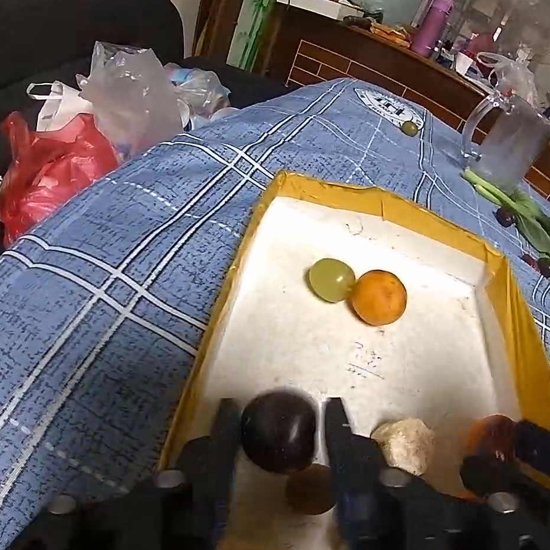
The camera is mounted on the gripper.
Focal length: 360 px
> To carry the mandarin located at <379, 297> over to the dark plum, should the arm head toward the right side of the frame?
No.
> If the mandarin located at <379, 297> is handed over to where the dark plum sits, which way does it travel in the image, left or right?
Left.
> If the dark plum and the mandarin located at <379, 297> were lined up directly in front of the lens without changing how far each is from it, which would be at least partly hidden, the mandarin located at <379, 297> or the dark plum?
The mandarin.
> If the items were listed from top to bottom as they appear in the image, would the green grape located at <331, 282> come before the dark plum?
Yes.
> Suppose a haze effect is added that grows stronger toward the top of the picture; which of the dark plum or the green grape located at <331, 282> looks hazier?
The green grape.
